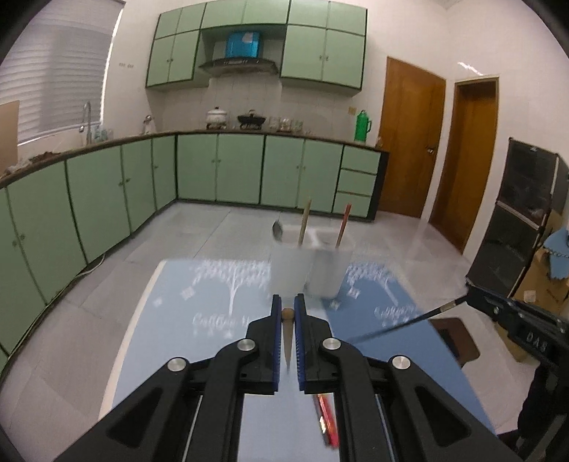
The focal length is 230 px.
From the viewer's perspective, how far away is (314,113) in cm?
233.8

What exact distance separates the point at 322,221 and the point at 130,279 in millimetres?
1737

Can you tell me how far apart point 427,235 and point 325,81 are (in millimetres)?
1992

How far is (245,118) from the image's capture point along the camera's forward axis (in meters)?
2.114

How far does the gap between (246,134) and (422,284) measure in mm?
1971

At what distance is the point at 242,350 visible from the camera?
0.233 ft

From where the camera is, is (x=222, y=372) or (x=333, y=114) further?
(x=333, y=114)

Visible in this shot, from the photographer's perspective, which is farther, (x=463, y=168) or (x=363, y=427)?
(x=463, y=168)

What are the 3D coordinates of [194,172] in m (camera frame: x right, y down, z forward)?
(-0.941, -0.618, 2.173)

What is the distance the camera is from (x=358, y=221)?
229.7 centimetres

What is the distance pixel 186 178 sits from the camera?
7.229ft

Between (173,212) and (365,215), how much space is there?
1.958 m

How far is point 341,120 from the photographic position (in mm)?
2348

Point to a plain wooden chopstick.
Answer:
(287,316)

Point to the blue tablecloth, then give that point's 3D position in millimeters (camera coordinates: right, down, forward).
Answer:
(199,345), at (-135, 179, 304)

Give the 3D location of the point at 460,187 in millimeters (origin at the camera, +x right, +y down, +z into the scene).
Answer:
(2159, -571, 2104)

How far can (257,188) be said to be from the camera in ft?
7.272

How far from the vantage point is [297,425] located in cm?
20.4
